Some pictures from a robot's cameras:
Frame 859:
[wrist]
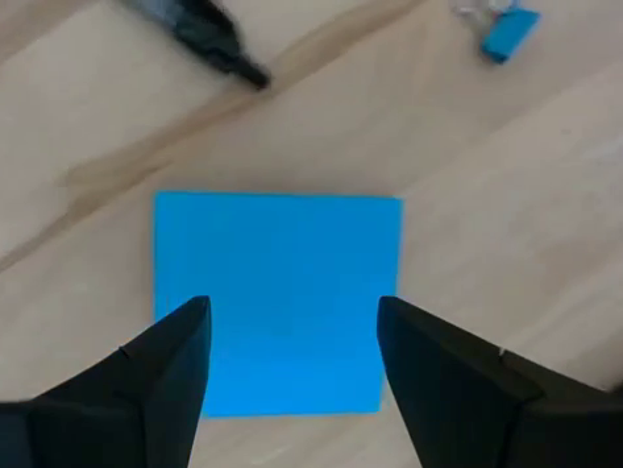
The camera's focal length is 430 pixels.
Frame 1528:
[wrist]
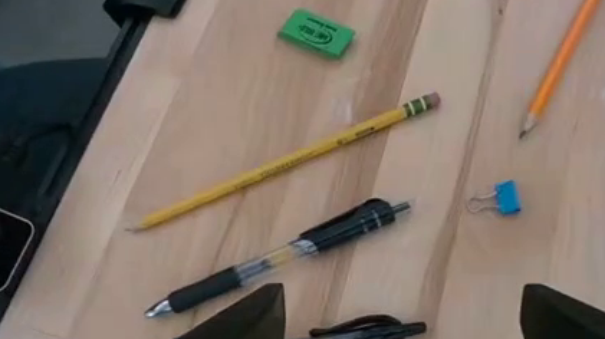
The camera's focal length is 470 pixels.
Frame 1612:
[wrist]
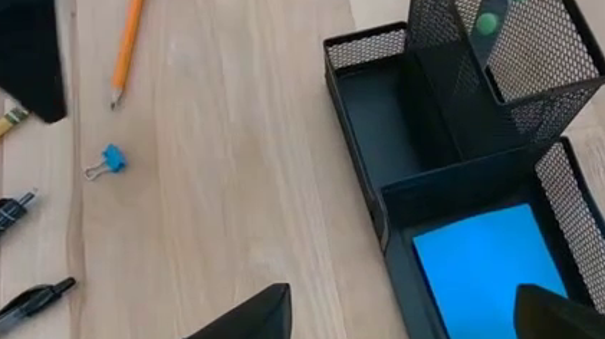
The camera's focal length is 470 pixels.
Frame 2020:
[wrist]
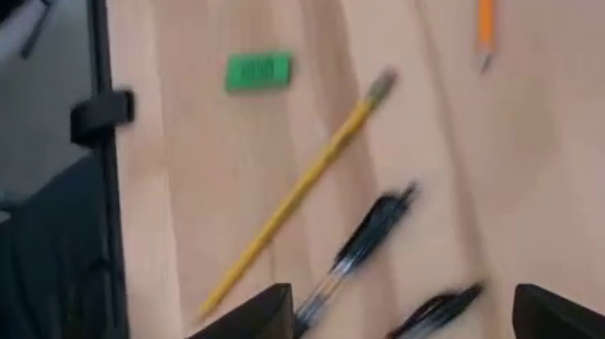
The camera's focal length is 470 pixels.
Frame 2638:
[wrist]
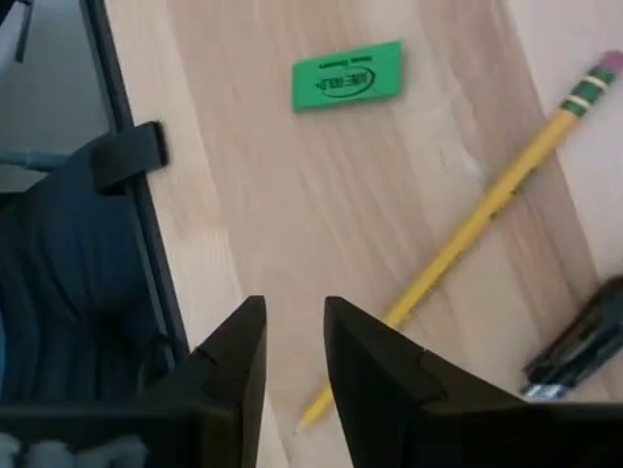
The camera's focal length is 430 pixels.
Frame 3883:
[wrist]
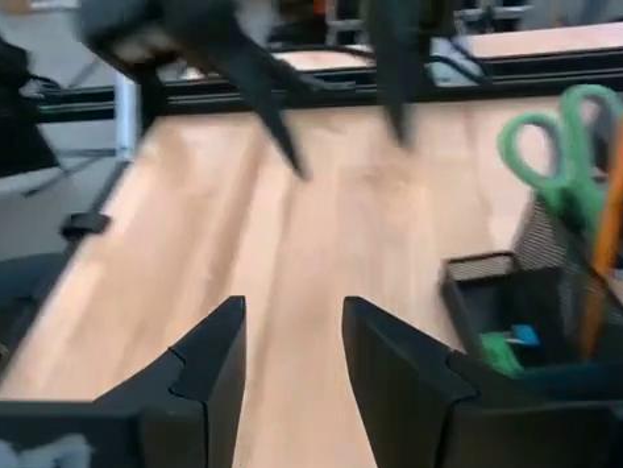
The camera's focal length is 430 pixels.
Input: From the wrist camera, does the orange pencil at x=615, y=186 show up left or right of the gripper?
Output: Right.
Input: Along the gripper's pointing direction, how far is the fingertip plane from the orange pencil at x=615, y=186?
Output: 13.8 cm.
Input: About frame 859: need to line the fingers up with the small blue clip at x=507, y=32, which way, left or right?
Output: Right.
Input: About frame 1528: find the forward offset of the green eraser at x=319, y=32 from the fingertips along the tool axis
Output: 20.7 cm.
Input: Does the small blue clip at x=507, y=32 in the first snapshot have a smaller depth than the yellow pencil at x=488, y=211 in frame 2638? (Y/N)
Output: Y.
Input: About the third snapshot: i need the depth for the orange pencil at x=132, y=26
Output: 31.0 cm.
